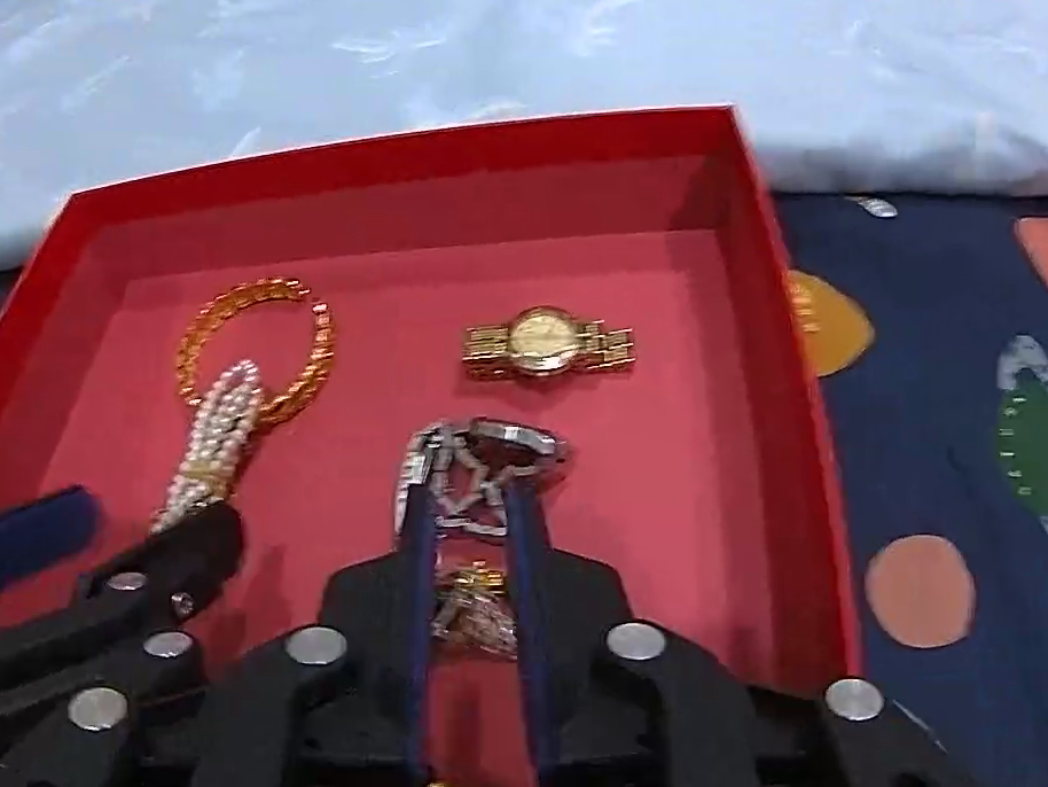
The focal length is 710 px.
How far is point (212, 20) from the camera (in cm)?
33.9
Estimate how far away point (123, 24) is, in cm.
37.1
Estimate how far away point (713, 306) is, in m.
0.21
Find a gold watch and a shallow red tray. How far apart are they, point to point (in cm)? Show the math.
Gold watch: pixel (541, 341), depth ≈ 19.9 cm
Shallow red tray: pixel (701, 481), depth ≈ 17.5 cm
Offset in the image plane ≈ 5.4 cm
Depth offset = 19.9 - 17.5 = 2.4 cm
Total distance = √(offset in the image plane² + depth offset²) = √(5.4² + 2.4²) = 5.9 cm
